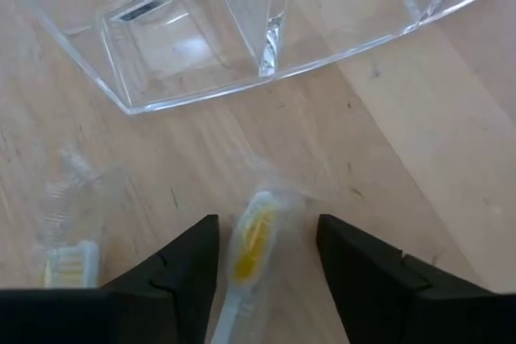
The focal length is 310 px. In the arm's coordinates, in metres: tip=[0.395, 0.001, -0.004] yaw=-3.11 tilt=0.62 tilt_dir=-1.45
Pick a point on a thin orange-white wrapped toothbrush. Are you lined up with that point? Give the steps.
Thin orange-white wrapped toothbrush: pixel (252, 250)
Spot straight below the gripper: (268, 225)
Error right in the picture ≈ -0.006 m
Error up in the picture ≈ -0.009 m
Picture right, in the arm's axes = (cos(yaw), sin(yaw)) = (cos(-3.11), sin(-3.11)) = (-1.000, -0.032)
Picture up, in the arm's axes = (-sin(yaw), cos(yaw)) = (0.032, -1.000)
Move = error right × picture right + error up × picture up = -0.006 × (-1.000, -0.032) + (-0.009) × (0.032, -1.000) = (0.006, 0.009) m
New position = tip + move = (0.395, 0.001) + (0.006, 0.009) = (0.401, 0.010) m
Length of the move = √(0.006² + 0.009²) = 0.011 m
Lined up (within 0.02 m)? 0.011 < 0.02, so yes
